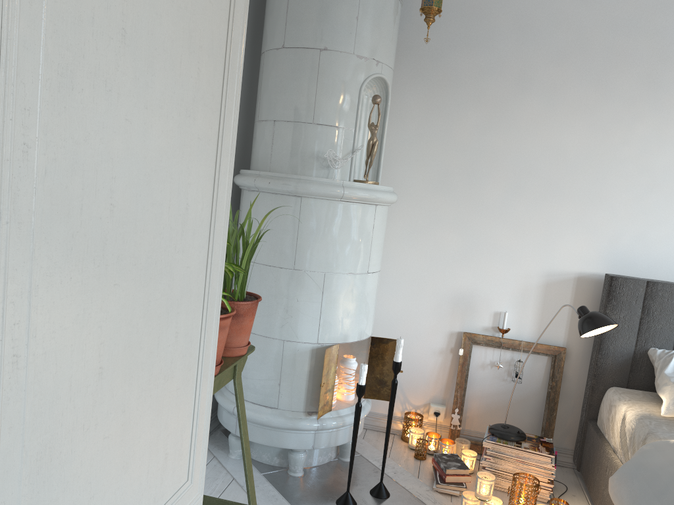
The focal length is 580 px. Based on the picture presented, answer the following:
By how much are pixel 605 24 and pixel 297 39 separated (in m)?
1.55

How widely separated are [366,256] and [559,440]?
152cm

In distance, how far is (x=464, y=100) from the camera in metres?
3.03

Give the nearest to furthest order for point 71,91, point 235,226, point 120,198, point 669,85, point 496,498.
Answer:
point 71,91 < point 120,198 < point 235,226 < point 496,498 < point 669,85

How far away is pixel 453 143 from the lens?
10.1 ft

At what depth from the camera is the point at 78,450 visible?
0.60 metres

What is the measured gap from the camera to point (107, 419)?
651 mm

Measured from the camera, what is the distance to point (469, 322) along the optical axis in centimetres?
314

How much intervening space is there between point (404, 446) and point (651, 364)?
4.23 ft

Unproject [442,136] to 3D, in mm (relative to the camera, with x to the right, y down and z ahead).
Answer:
(556, -668, 3070)

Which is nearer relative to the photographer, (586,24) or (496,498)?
(496,498)

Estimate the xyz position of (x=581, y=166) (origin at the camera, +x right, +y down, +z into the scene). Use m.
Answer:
(1.24, -0.49, 2.95)

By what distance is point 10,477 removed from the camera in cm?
50

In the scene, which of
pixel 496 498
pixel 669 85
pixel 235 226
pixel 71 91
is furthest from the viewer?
pixel 669 85

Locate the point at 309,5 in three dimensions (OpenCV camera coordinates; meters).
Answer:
(-0.11, -1.07, 2.43)

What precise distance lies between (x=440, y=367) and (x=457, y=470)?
0.63 m

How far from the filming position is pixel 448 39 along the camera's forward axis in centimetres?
301

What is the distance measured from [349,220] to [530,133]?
1.15 meters

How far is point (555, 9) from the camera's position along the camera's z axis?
2904 mm

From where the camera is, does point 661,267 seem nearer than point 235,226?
No

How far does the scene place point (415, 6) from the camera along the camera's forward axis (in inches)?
119

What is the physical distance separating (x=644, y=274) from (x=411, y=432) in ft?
4.71

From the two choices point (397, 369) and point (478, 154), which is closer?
point (397, 369)
